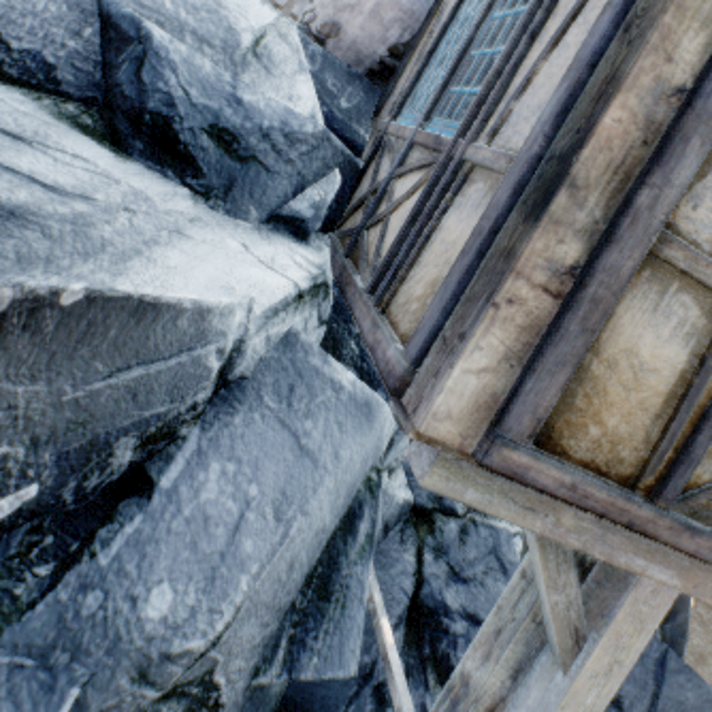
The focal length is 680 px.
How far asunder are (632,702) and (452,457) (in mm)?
4139

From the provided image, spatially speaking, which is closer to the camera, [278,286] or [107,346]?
[107,346]

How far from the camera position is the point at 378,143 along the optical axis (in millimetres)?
4970

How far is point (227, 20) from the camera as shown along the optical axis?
14.0ft

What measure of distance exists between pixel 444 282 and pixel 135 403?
52.0 inches

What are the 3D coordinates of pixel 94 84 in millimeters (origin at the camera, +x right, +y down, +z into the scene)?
(-1320, -1404, 3476)

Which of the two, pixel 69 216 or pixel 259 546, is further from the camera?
pixel 259 546

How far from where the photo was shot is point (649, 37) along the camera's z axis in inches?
82.7

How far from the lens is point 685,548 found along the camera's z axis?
2.85 m

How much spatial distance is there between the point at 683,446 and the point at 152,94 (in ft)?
9.95

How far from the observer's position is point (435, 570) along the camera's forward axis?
6.15 m

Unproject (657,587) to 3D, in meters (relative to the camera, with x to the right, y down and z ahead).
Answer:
(1.40, 1.04, 3.19)

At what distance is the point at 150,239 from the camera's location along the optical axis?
2.84 metres

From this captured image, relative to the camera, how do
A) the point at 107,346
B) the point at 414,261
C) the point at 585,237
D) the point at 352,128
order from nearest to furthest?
the point at 585,237 < the point at 107,346 < the point at 414,261 < the point at 352,128

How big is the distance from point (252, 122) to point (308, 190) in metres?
0.65

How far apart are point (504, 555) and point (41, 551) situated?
4291mm

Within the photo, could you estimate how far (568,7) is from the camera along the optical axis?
2836mm

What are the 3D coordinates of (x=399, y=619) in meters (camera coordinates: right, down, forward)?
(0.39, 2.04, 5.83)

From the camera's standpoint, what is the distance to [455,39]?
14.4 feet

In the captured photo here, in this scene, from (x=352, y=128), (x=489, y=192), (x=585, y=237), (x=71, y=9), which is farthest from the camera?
(x=352, y=128)

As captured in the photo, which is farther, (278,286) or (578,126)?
(278,286)

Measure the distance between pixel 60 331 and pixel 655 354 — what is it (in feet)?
6.86

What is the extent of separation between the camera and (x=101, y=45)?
3548mm
